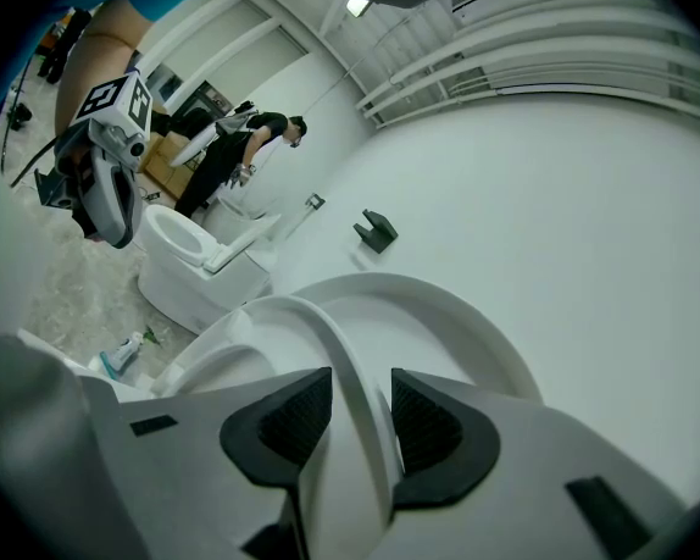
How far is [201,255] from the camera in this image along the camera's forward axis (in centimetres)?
77.3

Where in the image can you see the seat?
[329, 334]

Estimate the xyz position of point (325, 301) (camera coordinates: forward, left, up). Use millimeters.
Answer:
(231, 32, -28)

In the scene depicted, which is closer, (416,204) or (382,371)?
(382,371)

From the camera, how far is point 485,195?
459mm

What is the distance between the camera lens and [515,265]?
30.6cm

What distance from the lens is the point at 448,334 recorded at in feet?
0.465

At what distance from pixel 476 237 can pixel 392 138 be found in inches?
67.83

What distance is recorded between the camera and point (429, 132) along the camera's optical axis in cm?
108.3

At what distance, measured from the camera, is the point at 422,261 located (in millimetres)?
490

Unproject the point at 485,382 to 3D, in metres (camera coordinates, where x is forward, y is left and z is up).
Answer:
(0.103, -0.097, -0.075)

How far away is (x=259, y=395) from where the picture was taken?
6.6 centimetres

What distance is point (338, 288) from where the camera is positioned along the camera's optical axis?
223 millimetres

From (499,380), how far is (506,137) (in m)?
1.024

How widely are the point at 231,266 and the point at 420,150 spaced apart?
49.89 inches

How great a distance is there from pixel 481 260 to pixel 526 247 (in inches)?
4.31

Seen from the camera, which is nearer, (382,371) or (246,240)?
(382,371)

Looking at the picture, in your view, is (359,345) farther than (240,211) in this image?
No
